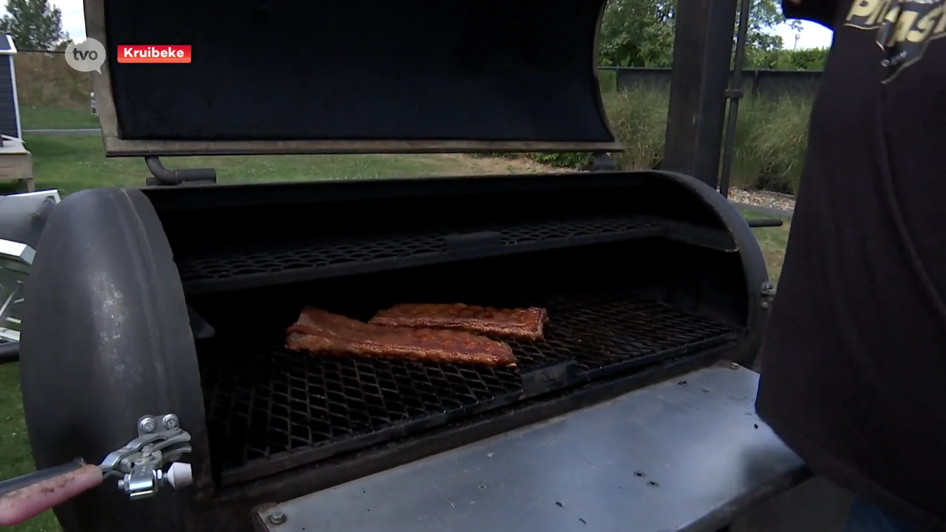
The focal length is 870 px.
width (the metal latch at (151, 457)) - 0.10 m
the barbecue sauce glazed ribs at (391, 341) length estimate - 0.44 m
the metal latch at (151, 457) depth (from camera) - 1.04 m
